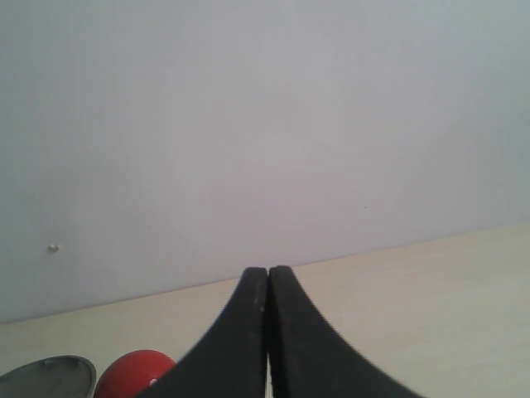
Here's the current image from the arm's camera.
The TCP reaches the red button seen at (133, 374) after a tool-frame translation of 12.8 centimetres left, 24.6 centimetres down and 21.8 centimetres forward.
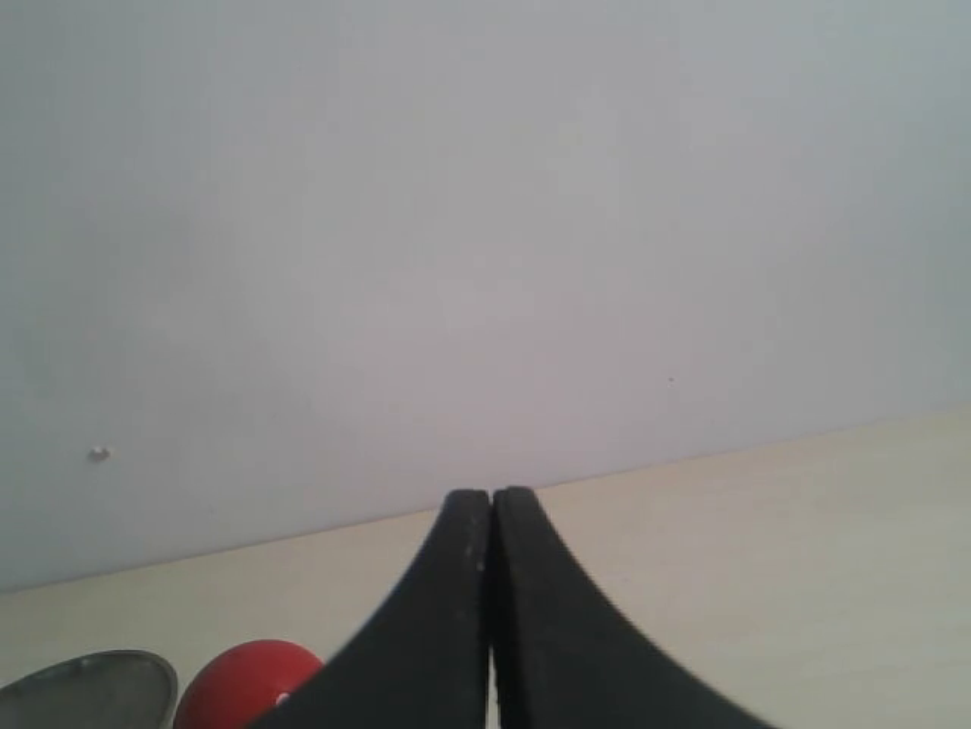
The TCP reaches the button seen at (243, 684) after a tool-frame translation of 12.9 centimetres left, 24.6 centimetres down and 21.9 centimetres forward.
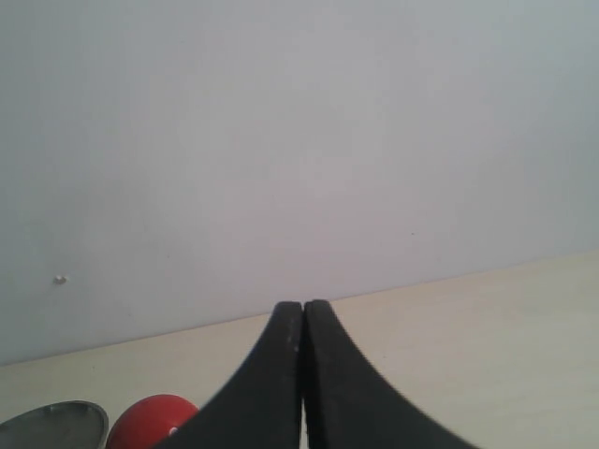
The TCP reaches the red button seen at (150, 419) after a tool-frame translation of 12.9 centimetres left, 24.5 centimetres down and 22.0 centimetres forward.
